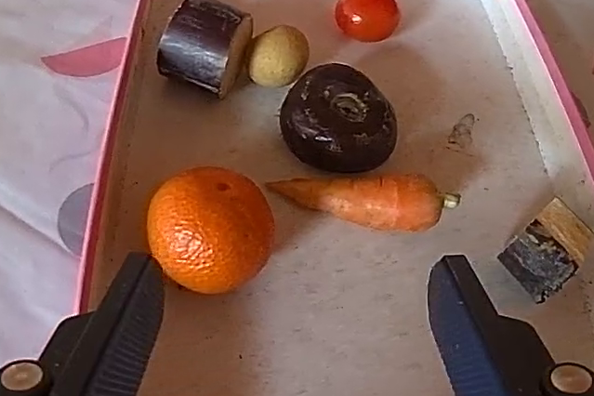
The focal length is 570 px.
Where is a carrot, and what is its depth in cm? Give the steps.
Position in the image: (361, 202)
Opposite edges: (291, 203), (457, 203)
Apparent span = 457 − 291 = 166 px
Actual span ≈ 6.0 cm
Distance = focal length × actual span / apparent span = 570 × 6.0 / 166 = 20.6 cm
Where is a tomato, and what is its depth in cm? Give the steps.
Position in the image: (367, 11)
Opposite edges: (334, 13), (401, 13)
Apparent span = 401 − 334 = 67 px
Actual span ≈ 3.1 cm
Distance = focal length × actual span / apparent span = 570 × 3.1 / 67 = 26.4 cm
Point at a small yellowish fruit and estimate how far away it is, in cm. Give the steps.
Position in the image: (277, 56)
Opposite edges: (278, 25), (278, 87)
Apparent span = 87 − 25 = 62 px
Actual span ≈ 2.4 cm
Distance = focal length × actual span / apparent span = 570 × 2.4 / 62 = 22.1 cm
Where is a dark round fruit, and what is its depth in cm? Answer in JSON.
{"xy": [339, 118], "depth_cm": 20.3}
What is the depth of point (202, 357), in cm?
16.0
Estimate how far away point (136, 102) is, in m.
0.21
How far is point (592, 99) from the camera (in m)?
0.29
